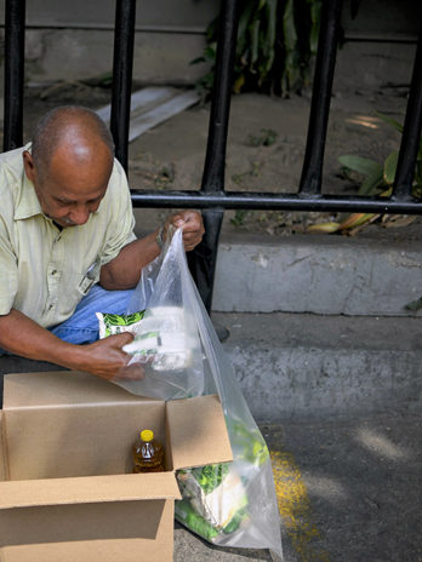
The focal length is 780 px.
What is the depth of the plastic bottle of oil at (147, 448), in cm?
225.5
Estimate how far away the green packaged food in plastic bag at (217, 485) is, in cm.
228.1
